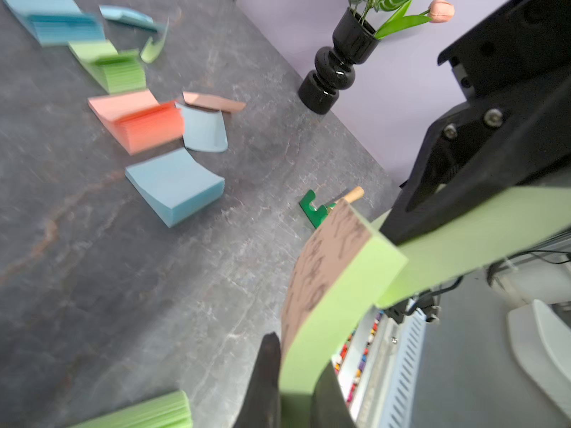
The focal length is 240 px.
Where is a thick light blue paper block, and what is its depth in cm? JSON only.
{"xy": [173, 183], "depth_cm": 27.3}
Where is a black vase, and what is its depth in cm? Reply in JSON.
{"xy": [333, 76], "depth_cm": 51.2}
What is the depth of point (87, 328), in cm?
19.2
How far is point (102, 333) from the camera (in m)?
0.195
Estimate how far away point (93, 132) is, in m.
0.274
